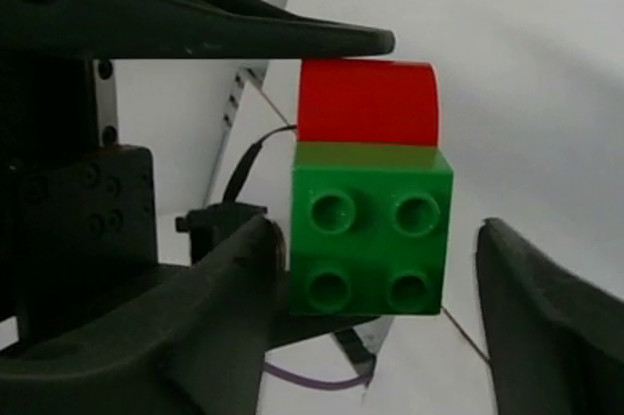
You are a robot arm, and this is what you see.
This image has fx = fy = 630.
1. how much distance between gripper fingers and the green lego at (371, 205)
Estimated at 2.9cm.
